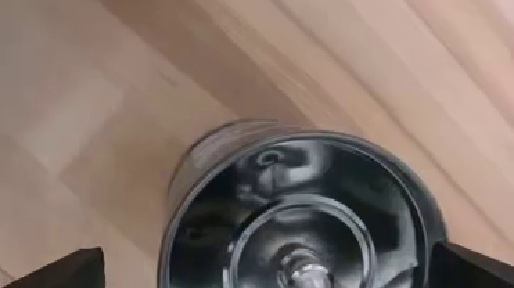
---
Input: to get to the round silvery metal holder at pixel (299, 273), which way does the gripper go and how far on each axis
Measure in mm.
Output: right by 7 millimeters, down by 6 millimeters, forward by 4 millimeters
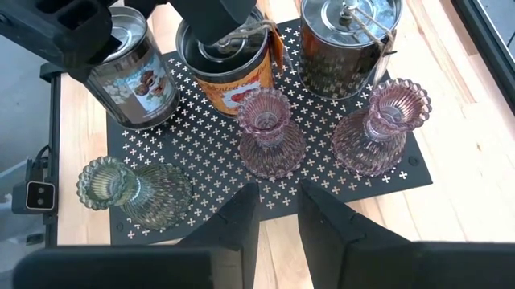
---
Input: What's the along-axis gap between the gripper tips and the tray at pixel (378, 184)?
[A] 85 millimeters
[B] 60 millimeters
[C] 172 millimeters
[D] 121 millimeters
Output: [D] 121 millimeters
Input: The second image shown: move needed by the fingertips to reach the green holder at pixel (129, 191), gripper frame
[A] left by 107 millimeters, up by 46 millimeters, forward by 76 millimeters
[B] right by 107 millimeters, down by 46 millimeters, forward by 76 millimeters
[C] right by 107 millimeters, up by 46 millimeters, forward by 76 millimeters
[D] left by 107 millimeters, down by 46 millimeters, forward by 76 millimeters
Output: [D] left by 107 millimeters, down by 46 millimeters, forward by 76 millimeters
